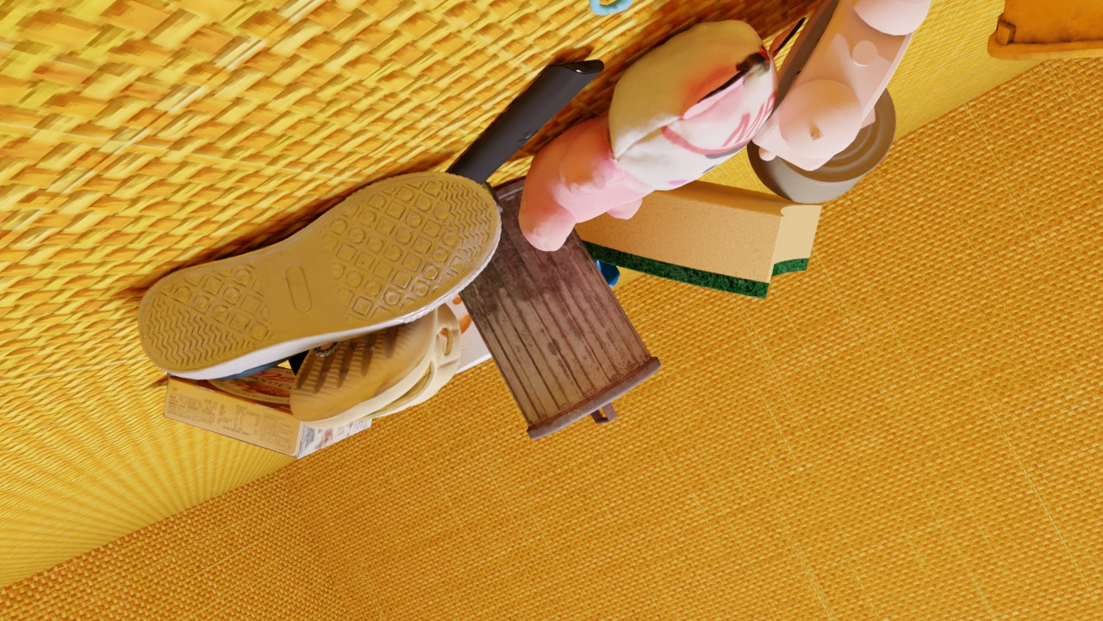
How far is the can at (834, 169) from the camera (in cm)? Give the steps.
Edge pixels: (753, 171), (895, 114)
Physical size parallel to the image plane ≈ 15.2 cm
Apparent size = √((895 − 753)² + (171 − 114)²) = 153 px
Focal length ≈ 790 px
Distance = focal length × physical size / apparent size = 790 × 15.2 / 153 = 78.5 cm
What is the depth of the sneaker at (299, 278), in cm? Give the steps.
Edge pixels: (152, 360), (497, 205)
Physical size parallel to the image plane ≈ 24.5 cm
Apparent size = √((497 − 152)² + (360 − 205)²) = 378 px
Distance = focal length × physical size / apparent size = 790 × 24.5 / 378 = 51.2 cm
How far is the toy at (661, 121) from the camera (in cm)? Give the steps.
Edge pixels: (519, 209), (804, 20)
Physical size parallel to the image plane ≈ 23.4 cm
Apparent size = √((804 − 519)² + (209 − 20)²) = 342 px
Distance = focal length × physical size / apparent size = 790 × 23.4 / 342 = 54.1 cm
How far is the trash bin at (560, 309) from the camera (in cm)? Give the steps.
Edge pixels: (495, 189), (627, 392)
Physical size parallel to the image plane ≈ 21.3 cm
Apparent size = √((627 − 495)² + (392 − 189)²) = 242 px
Distance = focal length × physical size / apparent size = 790 × 21.3 / 242 = 69.5 cm
